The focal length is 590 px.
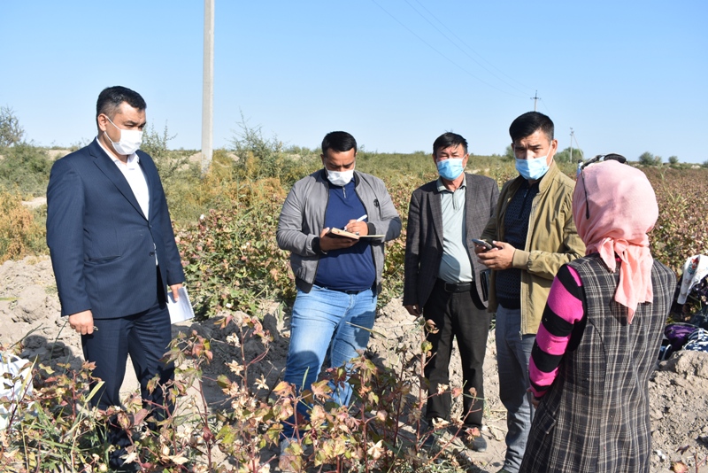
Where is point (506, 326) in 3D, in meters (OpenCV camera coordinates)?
(0.74, 0.44, 2.86)

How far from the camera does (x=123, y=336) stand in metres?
2.90

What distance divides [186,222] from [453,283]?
538cm

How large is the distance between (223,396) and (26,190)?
1163 centimetres

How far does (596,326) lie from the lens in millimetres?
1789

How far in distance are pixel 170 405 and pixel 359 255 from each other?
51.4 inches

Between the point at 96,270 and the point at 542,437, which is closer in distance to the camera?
the point at 542,437

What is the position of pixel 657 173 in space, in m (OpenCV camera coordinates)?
(10.22, -2.13, 19.80)

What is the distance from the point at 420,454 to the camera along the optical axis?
250 cm

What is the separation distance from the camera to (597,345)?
5.93 feet

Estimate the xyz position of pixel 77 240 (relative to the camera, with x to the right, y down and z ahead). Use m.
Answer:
(-1.26, 0.02, 2.67)

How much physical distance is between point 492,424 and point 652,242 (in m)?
3.25

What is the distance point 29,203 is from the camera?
12.4m

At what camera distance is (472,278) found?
3.37 metres

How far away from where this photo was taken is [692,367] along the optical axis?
153 inches

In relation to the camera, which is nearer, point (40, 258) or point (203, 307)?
point (203, 307)

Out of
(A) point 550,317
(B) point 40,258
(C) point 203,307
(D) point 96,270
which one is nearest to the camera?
(A) point 550,317

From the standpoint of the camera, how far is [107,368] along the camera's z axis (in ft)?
9.25

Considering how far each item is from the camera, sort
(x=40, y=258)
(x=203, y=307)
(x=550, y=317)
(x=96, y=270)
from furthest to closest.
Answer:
(x=40, y=258) > (x=203, y=307) > (x=96, y=270) > (x=550, y=317)

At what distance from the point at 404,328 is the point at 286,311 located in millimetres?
1208

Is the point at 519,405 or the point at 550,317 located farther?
the point at 519,405

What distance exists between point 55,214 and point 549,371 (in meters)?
2.19

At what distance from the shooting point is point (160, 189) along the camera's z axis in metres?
3.15
